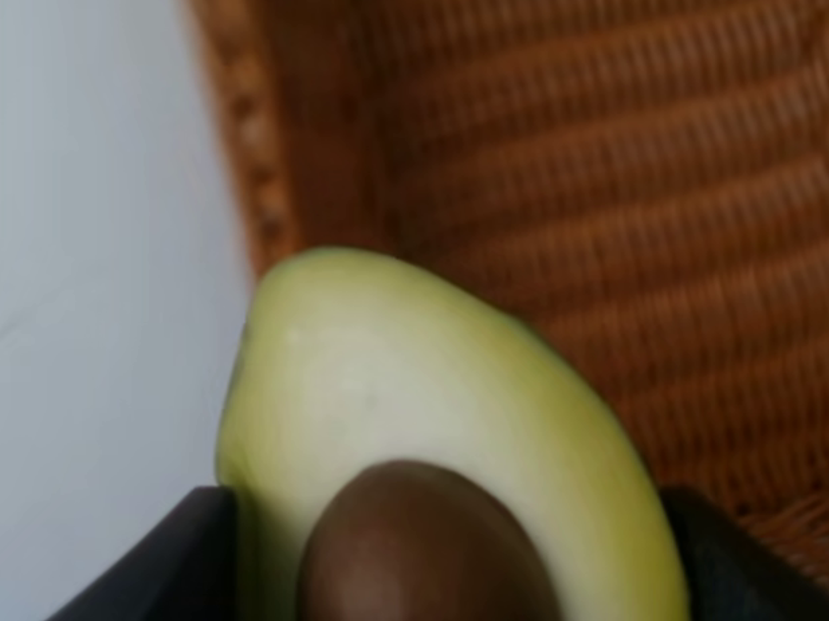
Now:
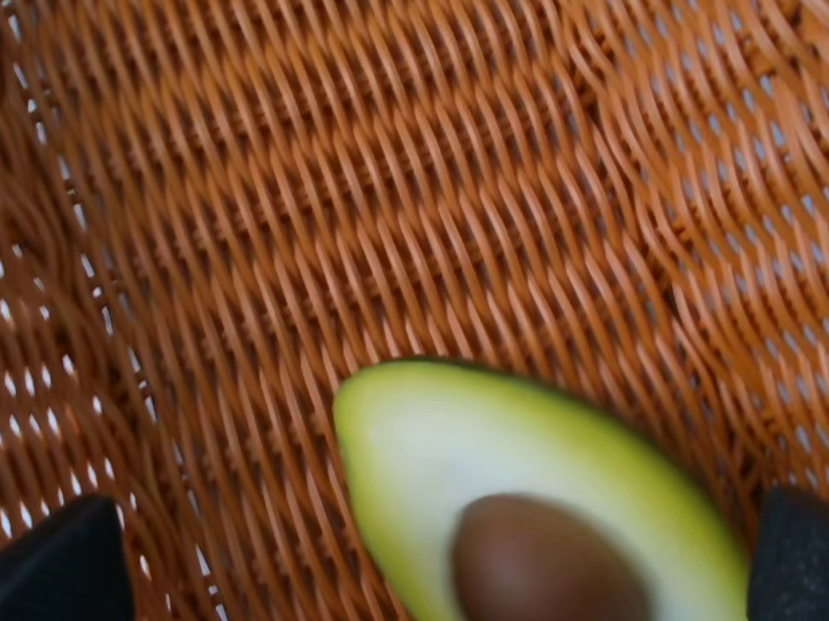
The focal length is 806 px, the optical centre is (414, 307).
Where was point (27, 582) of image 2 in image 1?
on the gripper
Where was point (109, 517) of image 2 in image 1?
on the gripper
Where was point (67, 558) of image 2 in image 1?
on the gripper
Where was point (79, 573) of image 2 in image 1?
on the gripper
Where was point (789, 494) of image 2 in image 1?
on the gripper
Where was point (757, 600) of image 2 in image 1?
on the gripper
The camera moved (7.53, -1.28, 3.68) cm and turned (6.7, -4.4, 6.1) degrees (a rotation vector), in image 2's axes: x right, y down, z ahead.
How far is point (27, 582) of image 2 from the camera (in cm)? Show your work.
In image 1: it moves with the camera, so can't triangulate
Depth: about 9.2 cm
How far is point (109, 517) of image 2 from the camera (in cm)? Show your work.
In image 1: it moves with the camera, so can't triangulate
Depth: about 10.9 cm
